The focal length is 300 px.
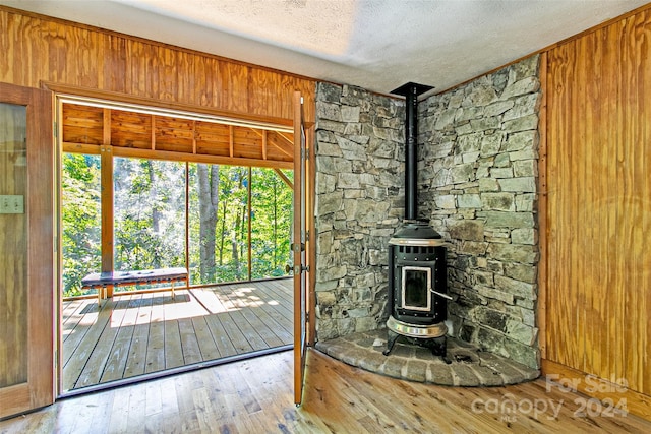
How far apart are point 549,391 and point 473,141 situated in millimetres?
2160

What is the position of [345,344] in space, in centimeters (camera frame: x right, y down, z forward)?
(19, 124, 294)

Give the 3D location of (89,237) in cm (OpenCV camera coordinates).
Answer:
(-448, 39, 572)

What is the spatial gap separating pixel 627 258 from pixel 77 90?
156 inches

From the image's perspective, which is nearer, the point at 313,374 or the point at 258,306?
the point at 313,374

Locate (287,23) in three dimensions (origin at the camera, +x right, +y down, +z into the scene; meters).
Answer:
(-0.26, -1.34, 2.10)

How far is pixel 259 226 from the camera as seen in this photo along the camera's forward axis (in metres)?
7.41

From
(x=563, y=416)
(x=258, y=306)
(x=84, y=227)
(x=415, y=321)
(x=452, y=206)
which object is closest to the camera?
(x=563, y=416)

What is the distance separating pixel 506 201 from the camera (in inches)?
105

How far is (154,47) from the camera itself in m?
2.36

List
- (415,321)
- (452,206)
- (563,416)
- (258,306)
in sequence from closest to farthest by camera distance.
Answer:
(563,416)
(415,321)
(452,206)
(258,306)

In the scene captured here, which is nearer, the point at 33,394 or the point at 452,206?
the point at 33,394

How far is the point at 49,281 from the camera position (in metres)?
2.08

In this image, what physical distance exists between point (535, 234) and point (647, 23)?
4.96 ft

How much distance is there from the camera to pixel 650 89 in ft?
6.29

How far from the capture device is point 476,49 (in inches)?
95.0

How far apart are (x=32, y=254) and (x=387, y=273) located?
118 inches

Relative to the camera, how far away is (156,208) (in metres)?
6.28

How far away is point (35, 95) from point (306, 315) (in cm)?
268

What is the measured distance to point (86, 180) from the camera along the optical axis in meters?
5.63

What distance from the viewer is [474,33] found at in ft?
7.16

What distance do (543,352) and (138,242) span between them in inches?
266
